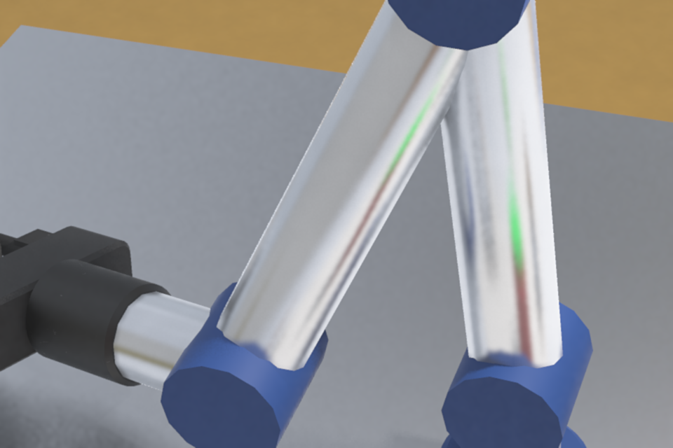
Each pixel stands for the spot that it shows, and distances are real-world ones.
Checking: how far is the spot at <358, 256> from the spot at <469, 283>?
~6.5 cm
How much distance lies between the spot at <229, 117> and the spot at <86, 189>, point to point?
~13.1 cm
Relative to the camera, is the spot at <358, 256> farther off than the spot at <86, 189>?
nope
How far are the spot at <253, 395> and the spot at <313, 92> from each other?
~50.8 cm
How far into the scene is the spot at <253, 395>, counting from the camera?
~81.7 cm
Depth to the spot at <313, 92>, please.
~128.9 cm
How far is the spot at <294, 388> from where the picture was taken?
~83.9 cm
From the camera's point of view, which is nearer: the spot at <229, 117> or the spot at <469, 283>?
the spot at <469, 283>
